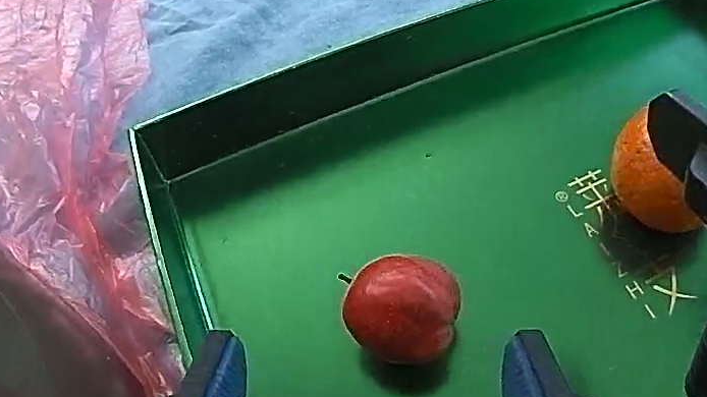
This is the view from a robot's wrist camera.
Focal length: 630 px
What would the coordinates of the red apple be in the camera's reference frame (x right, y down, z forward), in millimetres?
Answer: (9, 34, 171)
